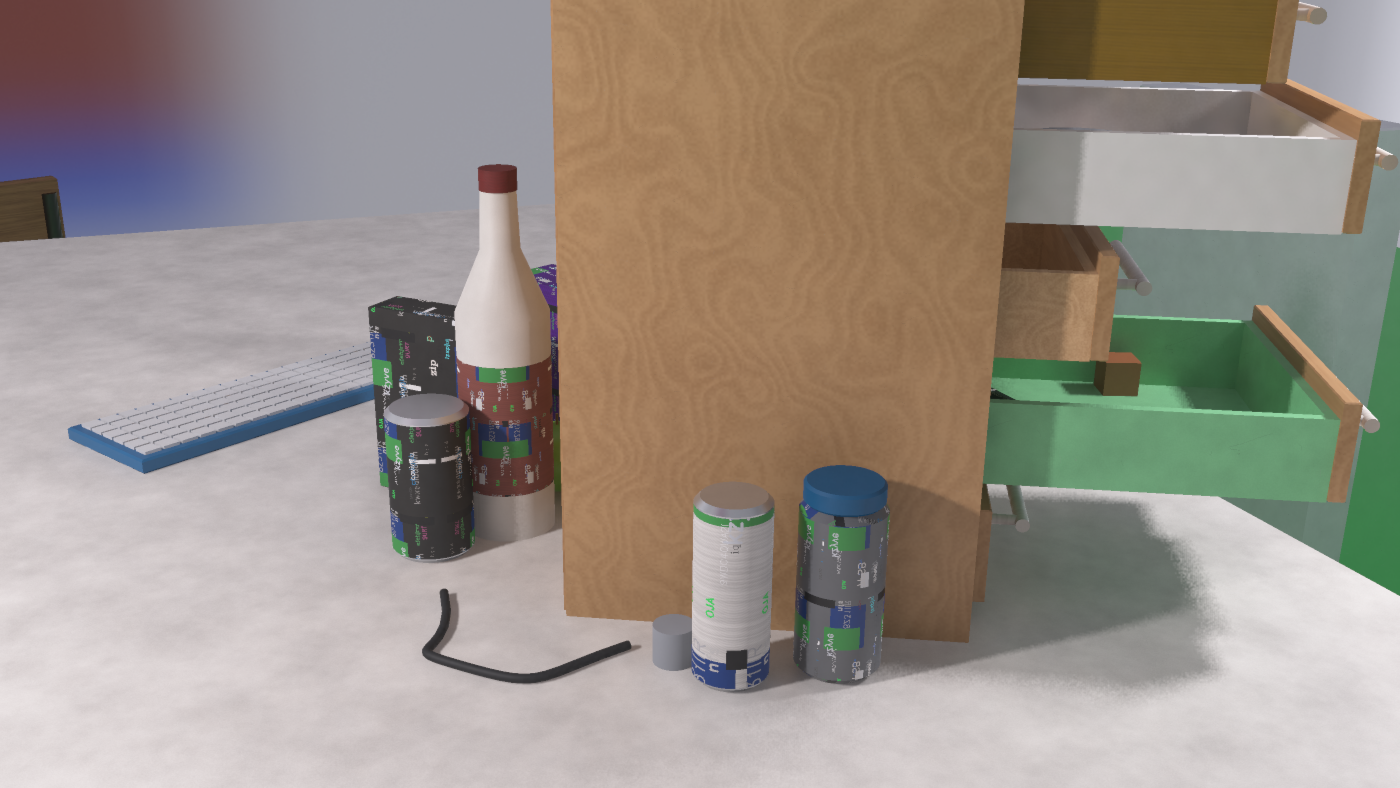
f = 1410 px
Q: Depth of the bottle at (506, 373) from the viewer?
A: About 1109 millimeters from the camera.
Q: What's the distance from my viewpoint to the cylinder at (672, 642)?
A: Approximately 962 millimeters.
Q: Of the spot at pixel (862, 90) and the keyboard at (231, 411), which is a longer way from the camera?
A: The keyboard at (231, 411), it's more distant.
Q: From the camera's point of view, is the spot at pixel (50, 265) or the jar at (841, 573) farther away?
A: Farther: the spot at pixel (50, 265)
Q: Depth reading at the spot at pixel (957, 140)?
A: Its depth is about 893 millimeters.
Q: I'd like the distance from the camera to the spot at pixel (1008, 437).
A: Its depth is about 986 millimeters.
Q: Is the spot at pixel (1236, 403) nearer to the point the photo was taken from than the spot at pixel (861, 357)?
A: No.
